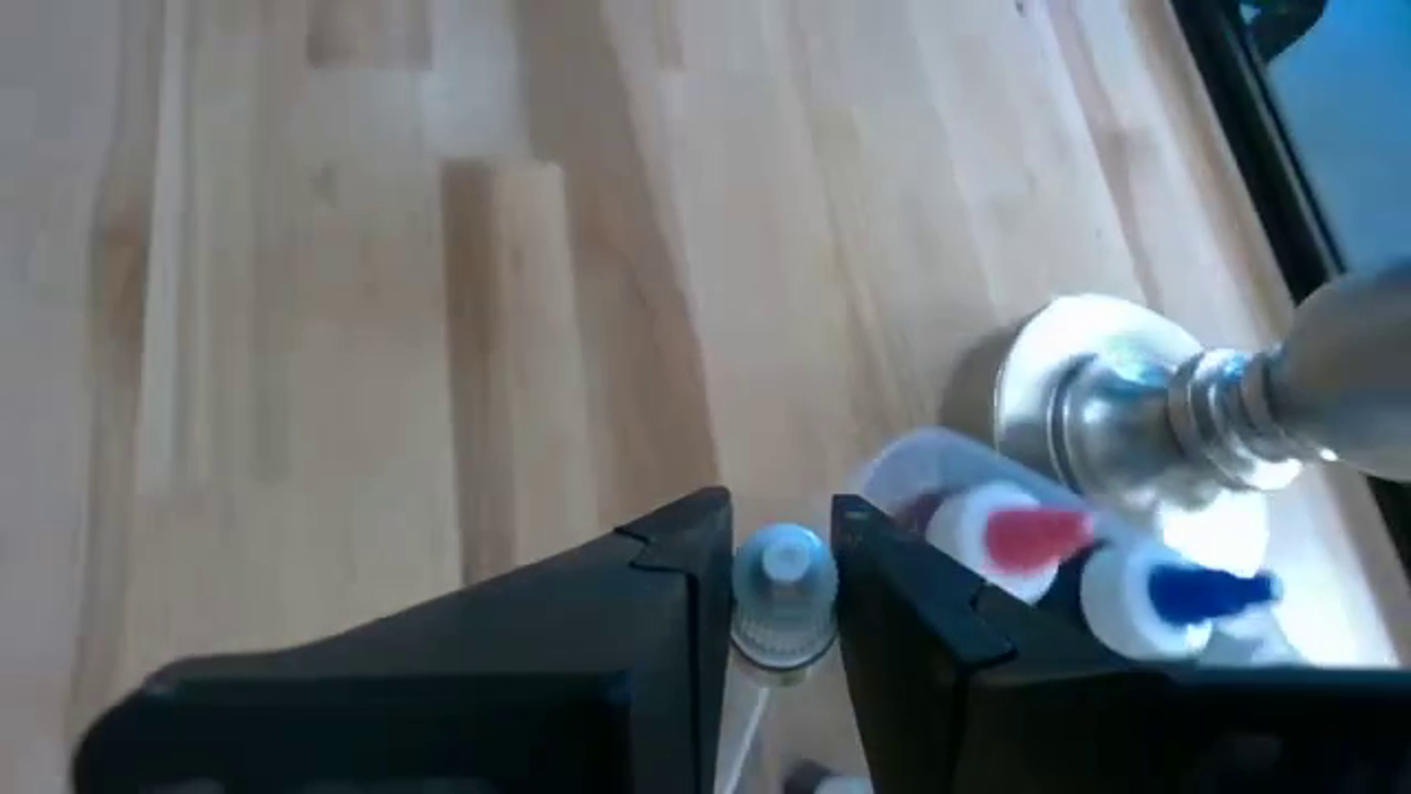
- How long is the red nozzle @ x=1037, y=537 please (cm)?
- 2.2 cm.
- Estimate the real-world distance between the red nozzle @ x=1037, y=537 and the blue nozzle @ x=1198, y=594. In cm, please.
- 3.9 cm.
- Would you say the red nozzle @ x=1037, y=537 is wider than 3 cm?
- No.
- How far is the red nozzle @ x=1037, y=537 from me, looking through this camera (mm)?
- 149 mm.
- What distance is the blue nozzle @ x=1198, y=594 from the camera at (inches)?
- 6.0 in.
